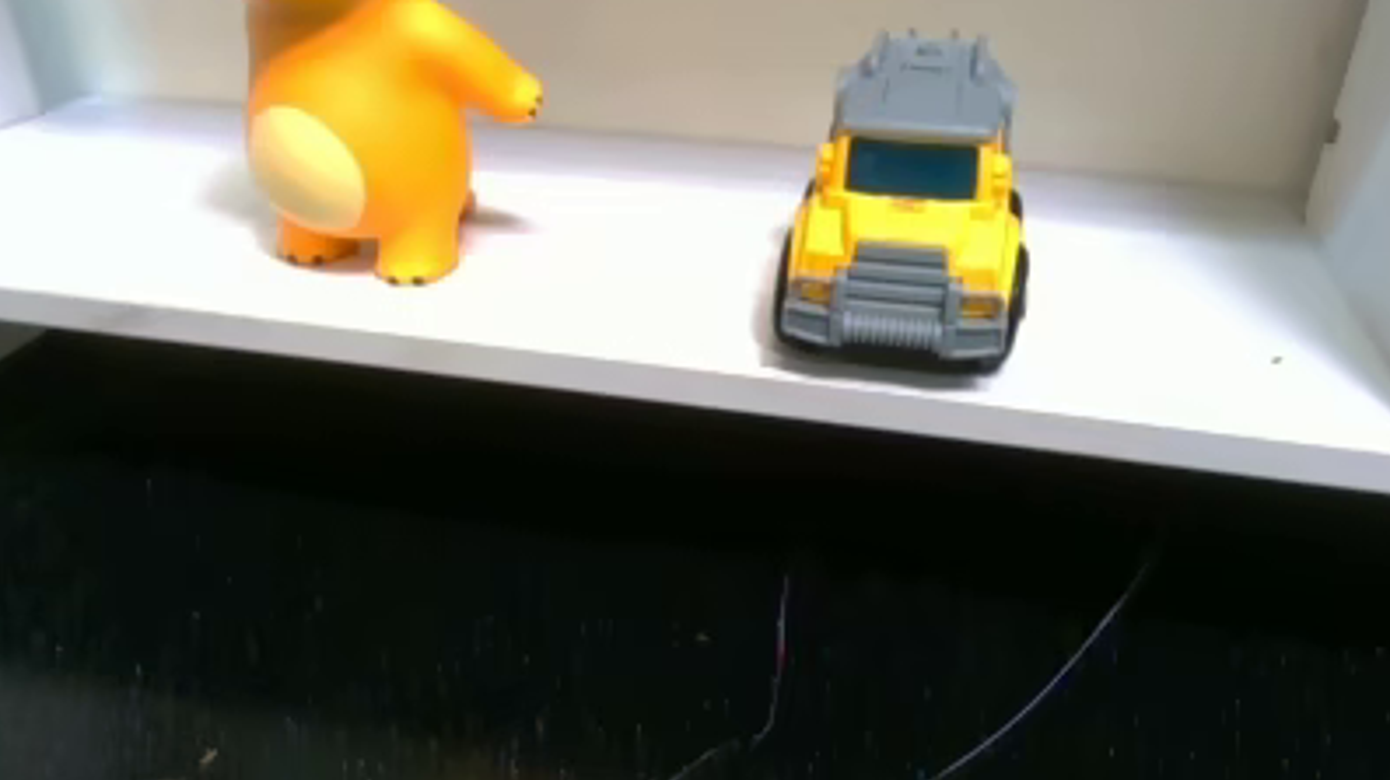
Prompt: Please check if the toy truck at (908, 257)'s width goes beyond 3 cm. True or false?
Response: true

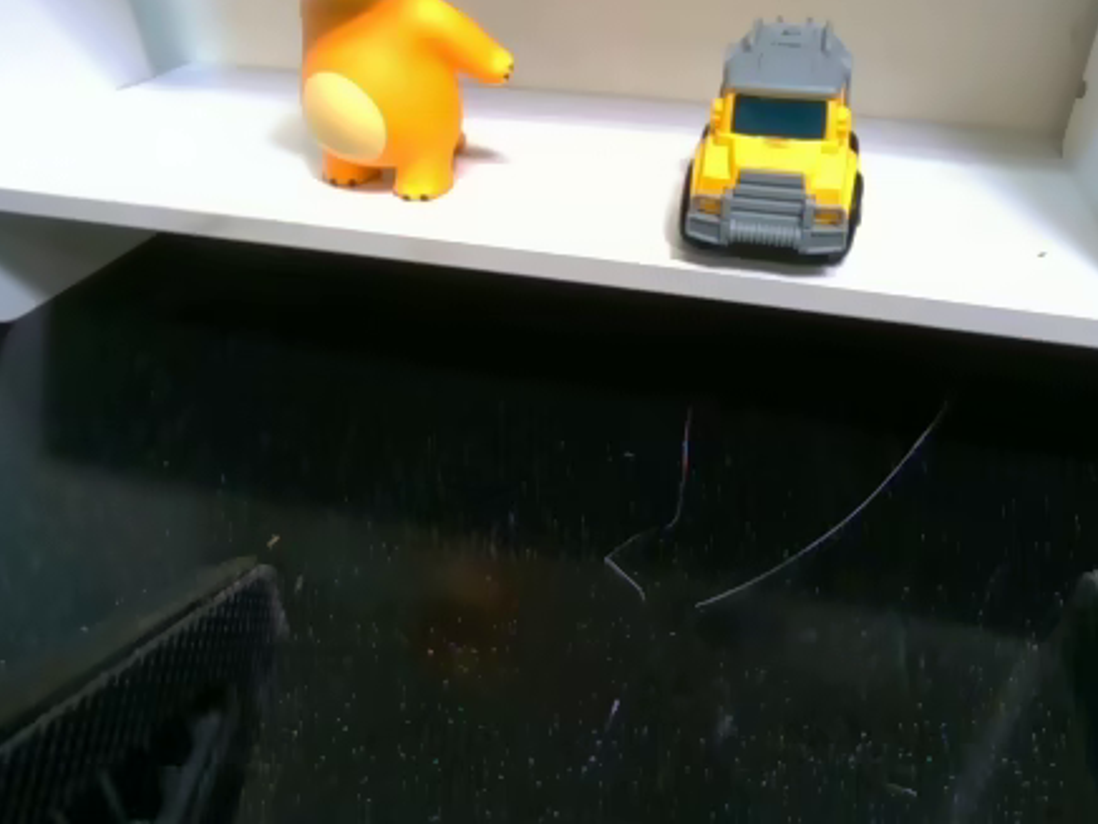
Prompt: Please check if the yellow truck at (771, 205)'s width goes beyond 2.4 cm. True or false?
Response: true

